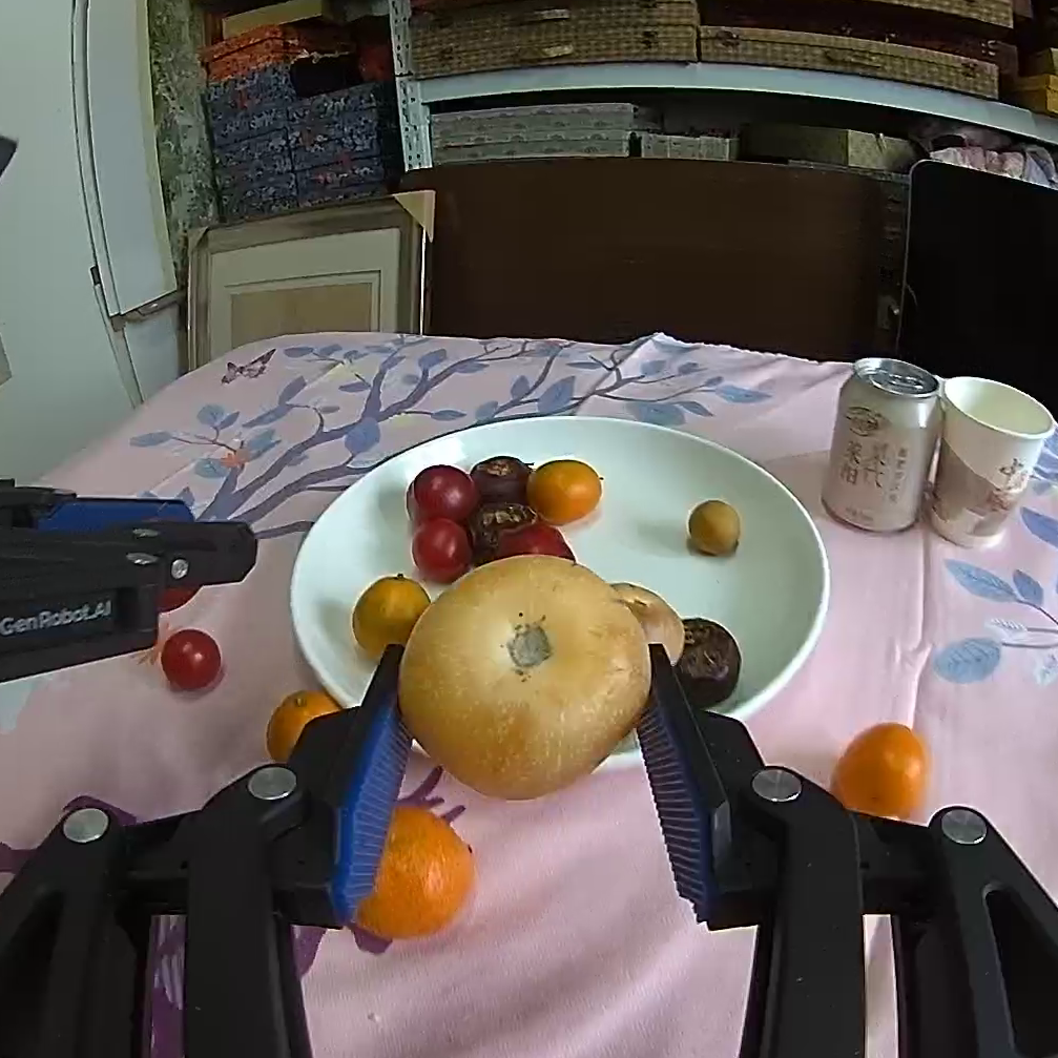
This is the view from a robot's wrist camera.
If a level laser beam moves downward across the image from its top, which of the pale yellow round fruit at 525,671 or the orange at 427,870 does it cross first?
the pale yellow round fruit
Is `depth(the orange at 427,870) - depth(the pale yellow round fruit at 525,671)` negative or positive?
positive
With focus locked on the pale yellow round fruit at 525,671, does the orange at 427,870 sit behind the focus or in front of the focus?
behind the focus
